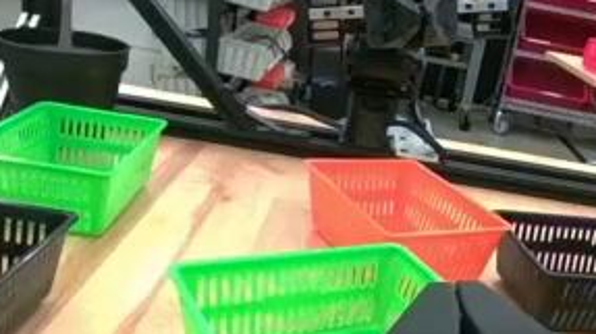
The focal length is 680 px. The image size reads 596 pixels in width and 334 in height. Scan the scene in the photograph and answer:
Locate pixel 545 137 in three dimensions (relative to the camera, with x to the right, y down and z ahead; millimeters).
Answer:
(1593, -188, 4181)

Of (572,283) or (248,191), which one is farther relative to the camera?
(248,191)

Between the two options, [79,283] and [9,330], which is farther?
[79,283]

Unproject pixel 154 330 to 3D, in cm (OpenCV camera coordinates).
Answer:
(-8.3, 9.7, 40.8)

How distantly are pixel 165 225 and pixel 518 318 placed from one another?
48.4 cm

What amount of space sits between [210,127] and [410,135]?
22.5 centimetres

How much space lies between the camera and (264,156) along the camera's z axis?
29.07 inches

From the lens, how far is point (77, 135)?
2.037 feet

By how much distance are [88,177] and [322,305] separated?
19.1 cm

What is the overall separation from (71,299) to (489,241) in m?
0.28

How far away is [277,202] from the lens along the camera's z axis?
0.62 metres

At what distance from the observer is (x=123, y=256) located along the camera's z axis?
49.3 cm

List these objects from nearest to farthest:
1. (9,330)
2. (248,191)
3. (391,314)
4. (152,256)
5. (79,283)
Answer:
(9,330) → (391,314) → (79,283) → (152,256) → (248,191)

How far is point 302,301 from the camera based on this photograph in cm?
40.5

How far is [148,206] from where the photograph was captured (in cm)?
58.1

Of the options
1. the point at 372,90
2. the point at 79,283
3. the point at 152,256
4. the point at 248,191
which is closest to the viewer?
the point at 79,283

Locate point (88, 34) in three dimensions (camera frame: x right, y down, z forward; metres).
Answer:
(-0.214, -0.137, 0.736)

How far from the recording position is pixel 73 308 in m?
0.42

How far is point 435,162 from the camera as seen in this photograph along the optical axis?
2.429 feet

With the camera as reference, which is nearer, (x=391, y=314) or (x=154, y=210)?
(x=391, y=314)

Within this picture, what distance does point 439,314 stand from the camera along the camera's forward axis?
88 millimetres

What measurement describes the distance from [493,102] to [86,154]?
3919 millimetres

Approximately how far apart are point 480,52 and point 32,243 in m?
4.06
